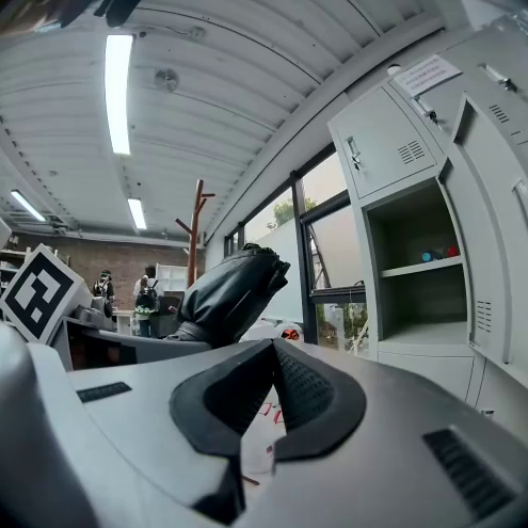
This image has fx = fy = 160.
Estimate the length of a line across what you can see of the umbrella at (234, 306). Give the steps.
Physical span: about 8.5 cm
Edge pixels: (200, 277), (254, 323)
Apparent span = sqrt((254 - 200)^2 + (323 - 277)^2) = 71 px
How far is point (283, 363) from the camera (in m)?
0.094
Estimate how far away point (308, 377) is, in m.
0.071
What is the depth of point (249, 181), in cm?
217.2
